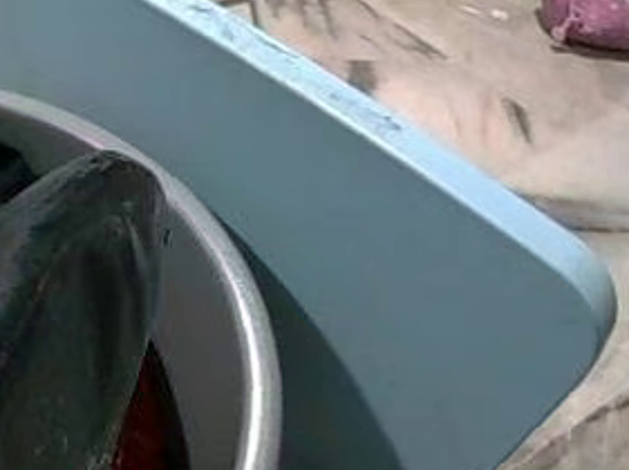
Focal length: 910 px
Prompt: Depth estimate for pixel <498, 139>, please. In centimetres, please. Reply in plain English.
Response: Approximately 144.1 cm.

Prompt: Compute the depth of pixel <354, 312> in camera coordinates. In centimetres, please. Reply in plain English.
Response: It's roughly 42.8 cm from the lens.

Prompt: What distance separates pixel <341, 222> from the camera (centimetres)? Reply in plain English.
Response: Somewhere near 41.1 cm.

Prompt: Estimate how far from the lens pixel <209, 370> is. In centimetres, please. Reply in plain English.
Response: 40.9 cm.

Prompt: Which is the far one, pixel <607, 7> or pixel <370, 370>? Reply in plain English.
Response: Pixel <607, 7> sits farther back.

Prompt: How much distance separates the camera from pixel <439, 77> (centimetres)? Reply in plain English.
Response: Pixel <439, 77> sits about 152.8 cm away.

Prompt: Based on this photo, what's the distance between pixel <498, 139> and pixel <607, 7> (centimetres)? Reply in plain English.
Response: That's roughly 40.9 cm.

